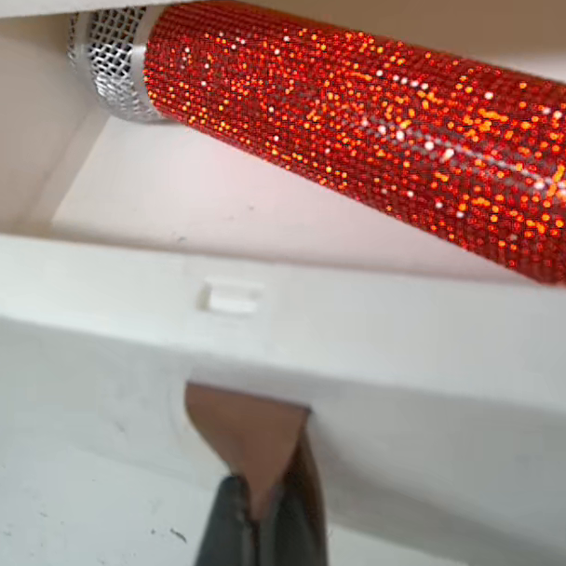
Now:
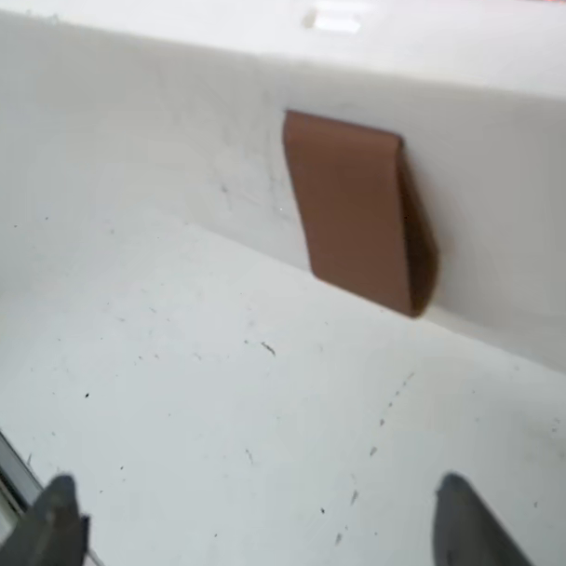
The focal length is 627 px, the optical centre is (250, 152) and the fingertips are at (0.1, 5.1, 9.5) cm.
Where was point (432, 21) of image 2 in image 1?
[330, 304]
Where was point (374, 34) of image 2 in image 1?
[273, 319]
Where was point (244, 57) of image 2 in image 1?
[139, 344]
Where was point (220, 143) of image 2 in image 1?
[113, 395]
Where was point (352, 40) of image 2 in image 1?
[251, 326]
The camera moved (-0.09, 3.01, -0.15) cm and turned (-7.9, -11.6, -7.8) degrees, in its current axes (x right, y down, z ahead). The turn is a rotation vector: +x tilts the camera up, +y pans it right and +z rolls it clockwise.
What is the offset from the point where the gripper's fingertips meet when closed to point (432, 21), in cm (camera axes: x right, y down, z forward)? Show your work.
Same point in image 1: (330, 304)
Lens distortion: small, but non-square pixels can throw off triangulation
Depth ~ 8.6 cm
Right of the camera = (x - centre x) * depth / focal length = (432 - 250) * 8.6 / 627 = 2.5 cm
Down from the camera = (y - centre y) * depth / focal length = (21 - 152) * 8.6 / 627 = -1.8 cm
From the fingertips = (right, down, depth) - fingertips = (2.5, -1.8, 8.6) - (0.1, 5.1, 9.5) = (2.4, -6.9, -0.9) cm
Between the fingers? no
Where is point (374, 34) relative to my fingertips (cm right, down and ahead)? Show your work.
Same point in image 1: (273, 319)
Lens distortion: small, but non-square pixels can throw off triangulation
Depth ~ 9.0 cm
Right of the camera = (x - centre x) * depth / focal length = (374 - 250) * 9.0 / 627 = 1.8 cm
Down from the camera = (y - centre y) * depth / focal length = (34 - 152) * 9.0 / 627 = -1.7 cm
From the fingertips = (right, down, depth) - fingertips = (1.8, -1.7, 9.0) - (0.1, 5.1, 9.5) = (1.7, -6.8, -0.5) cm
Between the fingers? no
